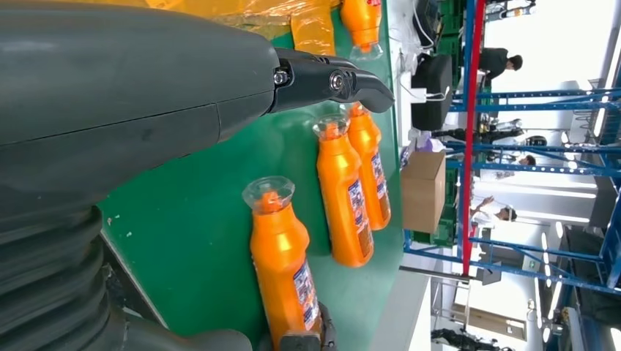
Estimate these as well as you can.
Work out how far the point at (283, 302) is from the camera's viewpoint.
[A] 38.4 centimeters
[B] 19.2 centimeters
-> A
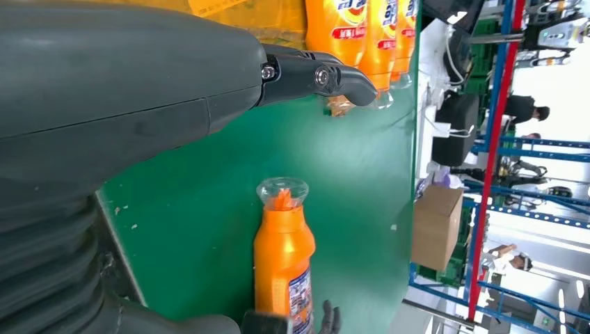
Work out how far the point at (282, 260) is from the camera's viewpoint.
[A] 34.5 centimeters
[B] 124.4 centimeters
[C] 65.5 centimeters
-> A
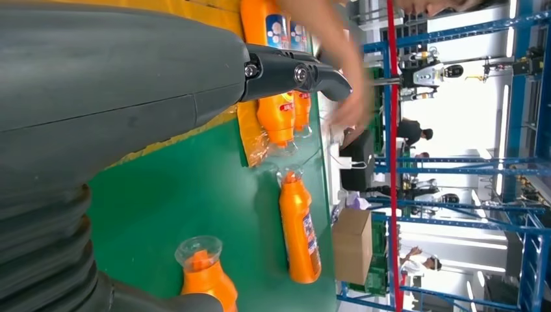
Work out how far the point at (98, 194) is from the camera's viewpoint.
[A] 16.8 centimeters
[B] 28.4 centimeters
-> B
